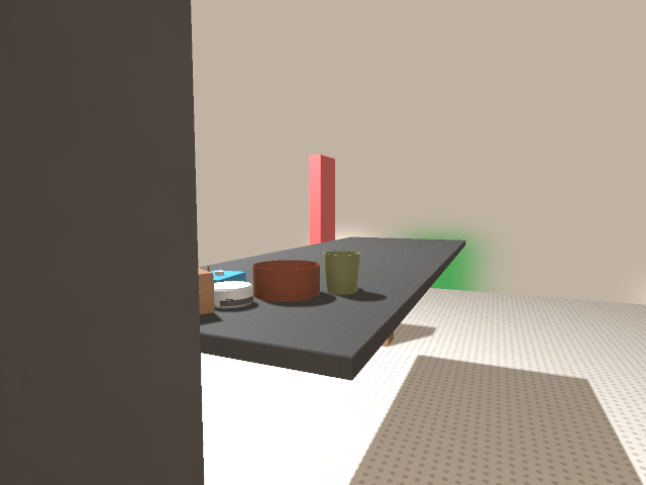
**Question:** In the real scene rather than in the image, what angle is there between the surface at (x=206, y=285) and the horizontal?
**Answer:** 90 degrees

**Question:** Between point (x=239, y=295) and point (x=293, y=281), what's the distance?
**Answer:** 105 mm

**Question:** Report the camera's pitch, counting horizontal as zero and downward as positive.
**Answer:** 5 degrees

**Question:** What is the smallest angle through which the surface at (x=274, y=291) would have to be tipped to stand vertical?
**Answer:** 1 degree

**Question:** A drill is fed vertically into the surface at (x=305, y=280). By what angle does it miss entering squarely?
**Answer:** 90 degrees

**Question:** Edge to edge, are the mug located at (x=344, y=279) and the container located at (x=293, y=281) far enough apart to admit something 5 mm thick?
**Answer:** yes

